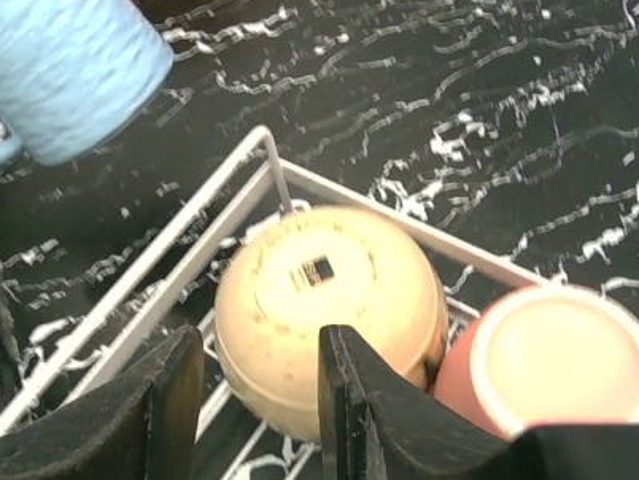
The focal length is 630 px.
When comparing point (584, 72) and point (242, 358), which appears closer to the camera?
point (242, 358)

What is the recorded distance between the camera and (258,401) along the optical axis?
247mm

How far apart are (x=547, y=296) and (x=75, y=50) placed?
0.24 meters

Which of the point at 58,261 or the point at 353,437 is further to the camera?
the point at 58,261

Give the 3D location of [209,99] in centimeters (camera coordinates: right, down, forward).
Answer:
(-8.6, -10.8, 48.5)

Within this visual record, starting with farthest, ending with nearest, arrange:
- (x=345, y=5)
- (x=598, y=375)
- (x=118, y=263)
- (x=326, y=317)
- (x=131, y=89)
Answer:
(x=345, y=5) → (x=118, y=263) → (x=131, y=89) → (x=326, y=317) → (x=598, y=375)

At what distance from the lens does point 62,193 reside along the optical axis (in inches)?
18.05

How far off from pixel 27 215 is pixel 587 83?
0.41 meters

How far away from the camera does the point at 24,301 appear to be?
0.41 metres

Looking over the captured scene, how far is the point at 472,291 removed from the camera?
14.75 inches

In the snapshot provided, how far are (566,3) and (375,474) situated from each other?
0.49 metres

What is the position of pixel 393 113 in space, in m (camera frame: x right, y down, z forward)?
(0.052, -0.090, 0.453)

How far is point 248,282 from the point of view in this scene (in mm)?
245

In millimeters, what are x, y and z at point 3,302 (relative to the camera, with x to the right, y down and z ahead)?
(-216, 43, 416)

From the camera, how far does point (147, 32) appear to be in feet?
1.10

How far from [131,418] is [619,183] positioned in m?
0.38

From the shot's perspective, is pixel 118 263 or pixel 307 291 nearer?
pixel 307 291

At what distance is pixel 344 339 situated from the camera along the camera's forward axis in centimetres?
13.0

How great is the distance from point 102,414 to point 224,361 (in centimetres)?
16.5

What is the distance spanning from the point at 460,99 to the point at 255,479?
291 mm

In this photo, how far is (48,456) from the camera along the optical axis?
7.2 cm

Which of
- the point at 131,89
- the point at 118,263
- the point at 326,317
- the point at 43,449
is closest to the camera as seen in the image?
the point at 43,449

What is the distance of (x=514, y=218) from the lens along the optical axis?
0.40m
